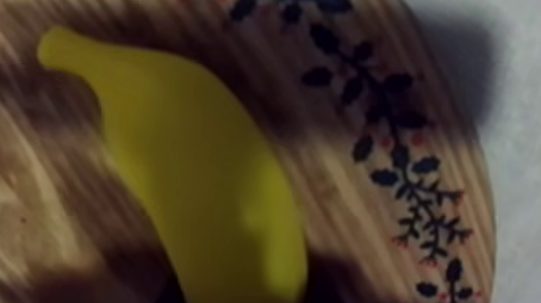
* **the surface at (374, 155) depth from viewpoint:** 13.2 cm.
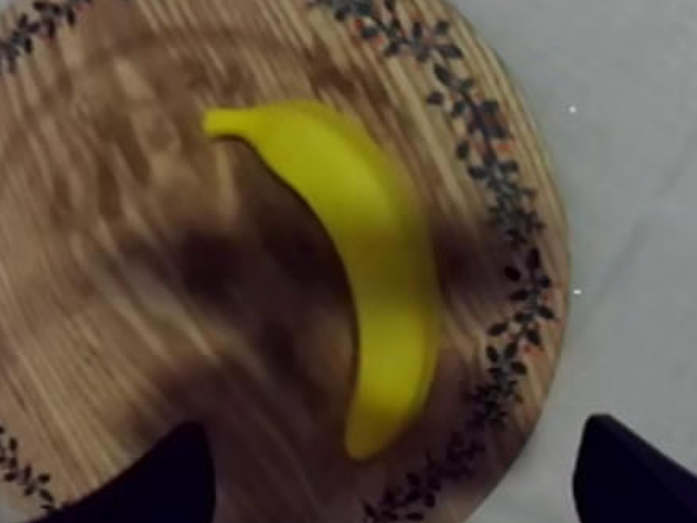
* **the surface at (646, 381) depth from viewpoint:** 25.9 cm.
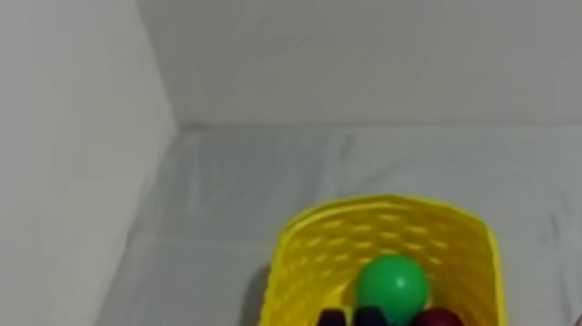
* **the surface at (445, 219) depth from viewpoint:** 44.1 cm.
